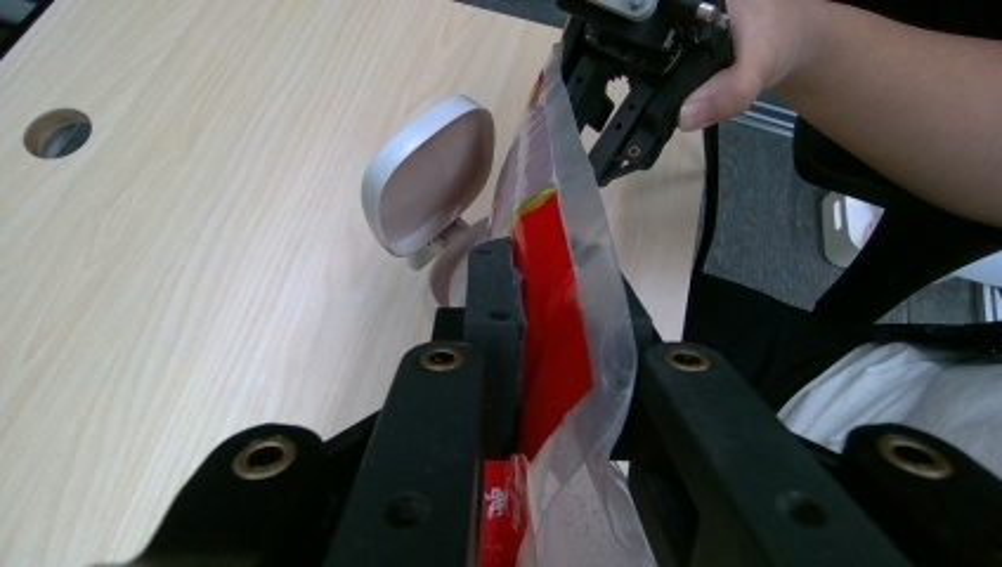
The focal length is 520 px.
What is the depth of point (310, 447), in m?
0.062
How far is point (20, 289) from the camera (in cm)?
35.7
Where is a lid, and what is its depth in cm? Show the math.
Location: (428, 168)
Edge pixels: (373, 229), (489, 114)
Span in pixels = √((489 - 373)² + (229 - 114)²) = 163 px
Physical span ≈ 7.3 cm
Depth = focal length × physical span / span in pixels = 520 × 7.3 / 163 = 23.3 cm
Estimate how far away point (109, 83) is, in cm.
42.8
